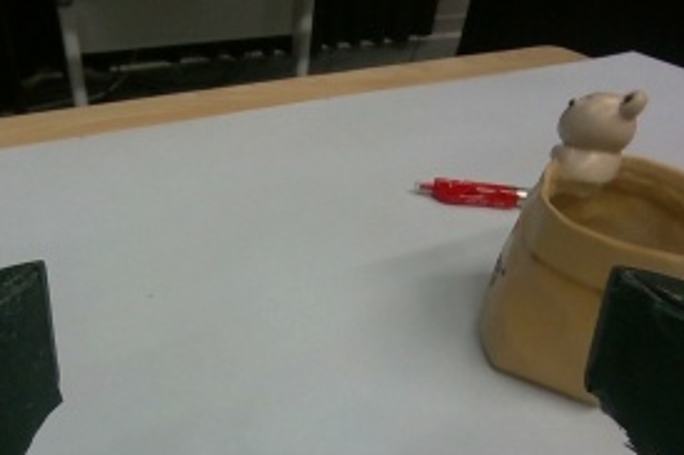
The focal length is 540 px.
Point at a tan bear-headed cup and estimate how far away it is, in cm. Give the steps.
Location: (657, 223)
Edges: (551, 389), (662, 166)
Apparent size = √((662 − 551)² + (389 − 166)²) = 249 px
Actual size ≈ 10.2 cm
Depth = focal length × actual size / apparent size = 540 × 10.2 / 249 = 22.1 cm
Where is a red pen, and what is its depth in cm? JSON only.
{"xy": [463, 193], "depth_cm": 33.4}
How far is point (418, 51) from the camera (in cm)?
235.8
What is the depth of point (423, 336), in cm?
24.7
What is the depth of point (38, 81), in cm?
187.0
